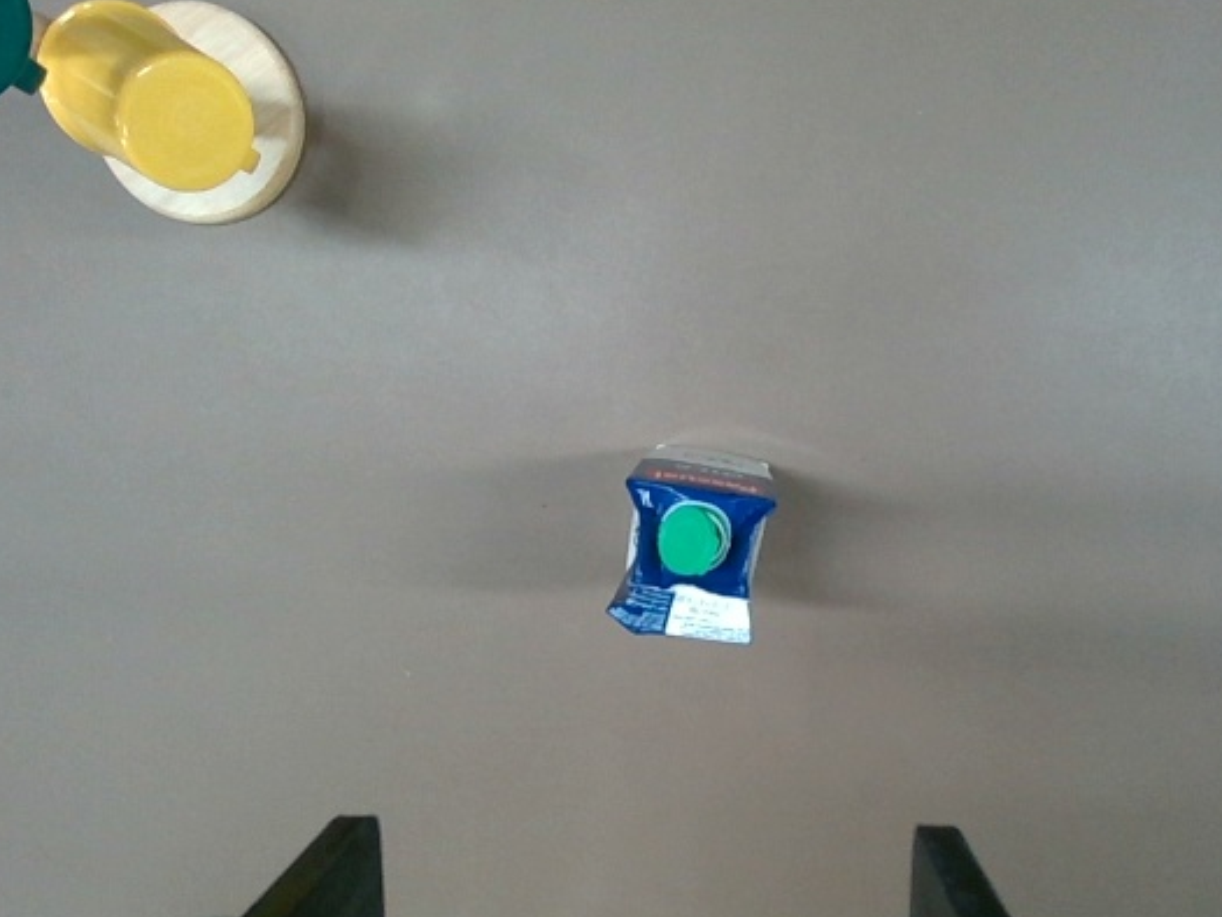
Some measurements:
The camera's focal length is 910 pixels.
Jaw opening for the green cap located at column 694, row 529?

1.3 inches

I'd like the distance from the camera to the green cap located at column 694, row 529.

15.9 inches

